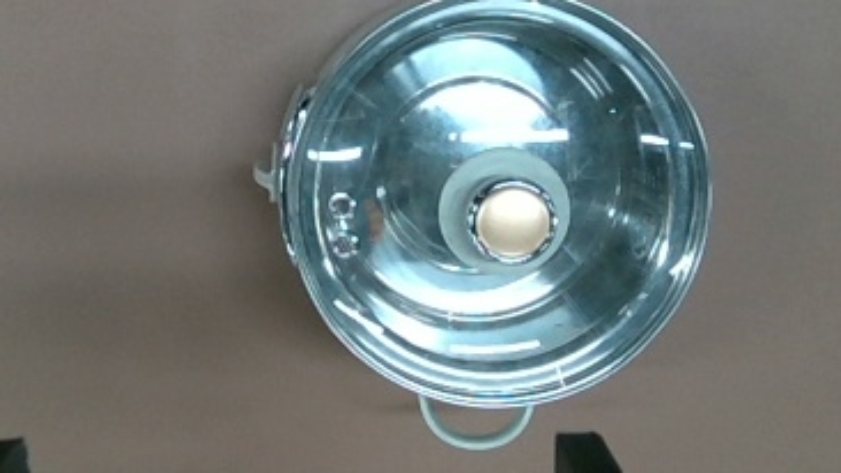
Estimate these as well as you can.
From where the picture was taken, the lidded steel pot is about 45.7 centimeters away.
Side to side, the width of the lidded steel pot is about 24.2 centimeters.
